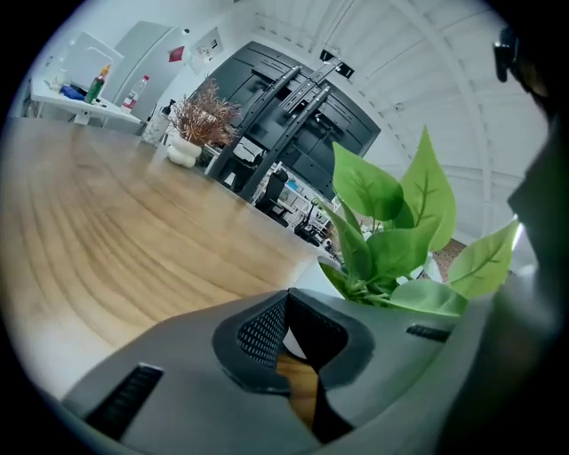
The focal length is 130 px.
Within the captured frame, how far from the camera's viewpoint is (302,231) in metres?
2.536

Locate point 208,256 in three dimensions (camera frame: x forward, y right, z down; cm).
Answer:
(15.6, -9.9, 3.8)

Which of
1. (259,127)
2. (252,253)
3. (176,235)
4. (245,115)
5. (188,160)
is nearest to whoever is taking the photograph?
(176,235)

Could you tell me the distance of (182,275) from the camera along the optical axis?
0.109 meters

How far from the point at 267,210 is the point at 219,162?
4.673ft

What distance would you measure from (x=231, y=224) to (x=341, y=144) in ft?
2.785

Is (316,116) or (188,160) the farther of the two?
(316,116)

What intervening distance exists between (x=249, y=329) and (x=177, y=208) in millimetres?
220

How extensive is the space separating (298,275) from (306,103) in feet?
2.792

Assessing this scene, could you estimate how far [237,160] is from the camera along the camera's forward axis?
152.9 cm

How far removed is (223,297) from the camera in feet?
0.402

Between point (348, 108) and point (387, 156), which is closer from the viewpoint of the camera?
point (348, 108)

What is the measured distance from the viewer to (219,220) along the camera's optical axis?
0.823ft

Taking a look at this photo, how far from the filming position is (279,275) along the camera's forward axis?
22.6 cm

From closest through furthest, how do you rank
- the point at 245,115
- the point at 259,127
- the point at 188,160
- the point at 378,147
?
1. the point at 188,160
2. the point at 245,115
3. the point at 259,127
4. the point at 378,147

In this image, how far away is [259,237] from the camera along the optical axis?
0.310 metres

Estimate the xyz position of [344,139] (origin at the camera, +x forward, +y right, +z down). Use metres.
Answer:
(0.739, 0.378, -0.560)

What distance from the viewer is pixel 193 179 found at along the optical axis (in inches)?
13.39

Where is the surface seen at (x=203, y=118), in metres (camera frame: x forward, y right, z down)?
(0.294, -0.243, -0.318)

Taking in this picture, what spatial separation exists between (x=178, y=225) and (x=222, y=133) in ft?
1.212

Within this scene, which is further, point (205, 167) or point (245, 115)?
point (205, 167)

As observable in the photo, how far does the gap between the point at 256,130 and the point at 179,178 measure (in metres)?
0.569

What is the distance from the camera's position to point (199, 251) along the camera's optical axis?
0.151 m
